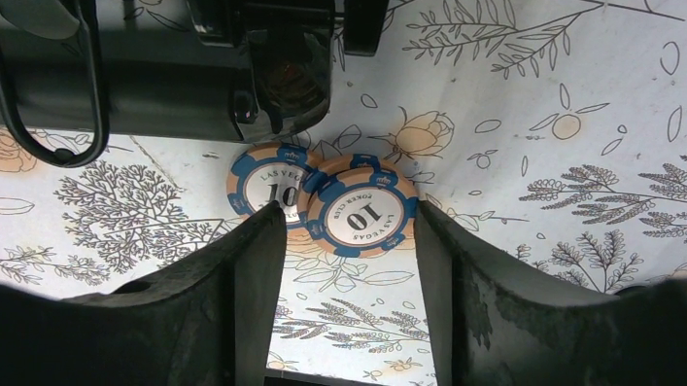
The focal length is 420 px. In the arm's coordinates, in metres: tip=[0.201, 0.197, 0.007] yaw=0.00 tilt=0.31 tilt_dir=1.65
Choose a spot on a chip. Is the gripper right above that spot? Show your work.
Chip: at (363, 203)
Going straight down, the gripper lands at: (349, 208)
Gap right in the picture ≈ 0.005 m
Gap up in the picture ≈ 0.006 m
Picture right, in the arm's axes = (cos(yaw), sin(yaw)) = (cos(0.00), sin(0.00)) = (1.000, 0.000)
Picture up, in the arm's axes = (-sin(yaw), cos(yaw)) = (0.000, 1.000)
Move = gap right × picture right + gap up × picture up = 0.005 × (1.000, 0.000) + 0.006 × (0.000, 1.000) = (0.005, 0.006) m
New position = tip + move = (0.201, 0.197) + (0.005, 0.006) = (0.206, 0.203) m
Length of the move = √(0.005² + 0.006²) = 0.008 m
Lined up (within 0.02 m)? 0.008 < 0.02, so yes
